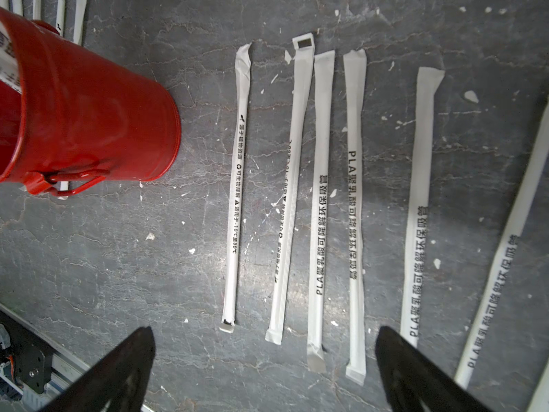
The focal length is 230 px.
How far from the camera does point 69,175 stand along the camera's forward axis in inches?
5.52

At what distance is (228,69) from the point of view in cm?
19.5

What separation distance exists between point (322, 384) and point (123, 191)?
261 mm

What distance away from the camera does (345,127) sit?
17.4 centimetres

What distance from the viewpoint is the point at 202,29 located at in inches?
7.76

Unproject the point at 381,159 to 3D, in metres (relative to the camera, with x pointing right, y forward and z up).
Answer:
(0.078, 0.170, 0.031)

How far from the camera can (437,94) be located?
0.16 metres

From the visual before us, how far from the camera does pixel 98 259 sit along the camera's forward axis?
0.26m

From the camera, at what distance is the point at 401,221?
0.561ft

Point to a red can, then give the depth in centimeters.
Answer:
(93, 117), 14.0 centimeters

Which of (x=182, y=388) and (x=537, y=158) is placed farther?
(x=182, y=388)

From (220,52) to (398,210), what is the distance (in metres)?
0.19

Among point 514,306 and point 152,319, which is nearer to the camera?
point 514,306

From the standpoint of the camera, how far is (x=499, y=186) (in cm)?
15.3

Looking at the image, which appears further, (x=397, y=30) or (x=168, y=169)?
(x=168, y=169)

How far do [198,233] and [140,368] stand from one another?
14.4 cm

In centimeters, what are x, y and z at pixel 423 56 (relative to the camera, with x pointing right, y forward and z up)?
(9.9, 15.6, 9.3)

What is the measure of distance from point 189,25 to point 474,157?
9.51 inches
